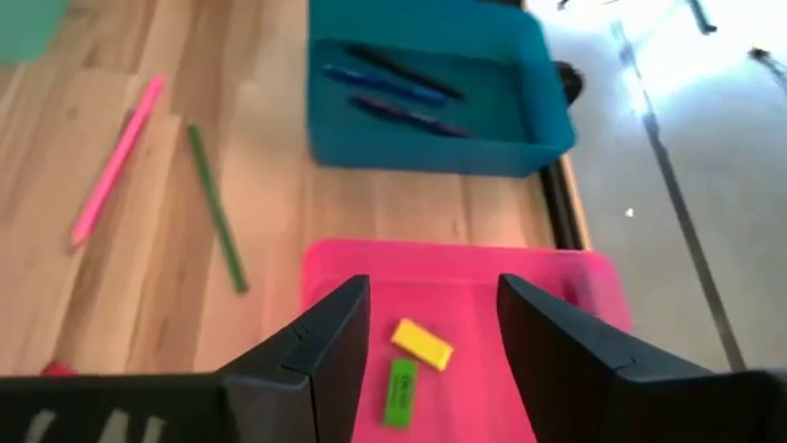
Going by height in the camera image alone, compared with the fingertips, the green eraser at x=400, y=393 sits lower.
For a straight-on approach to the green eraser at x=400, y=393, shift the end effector 1.2 centimetres left and 17.3 centimetres down.
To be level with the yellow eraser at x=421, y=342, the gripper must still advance 17.2 centimetres.
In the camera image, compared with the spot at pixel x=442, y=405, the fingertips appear higher.
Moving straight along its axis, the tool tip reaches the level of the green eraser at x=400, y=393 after 14.3 centimetres.
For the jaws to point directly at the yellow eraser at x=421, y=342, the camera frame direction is down.
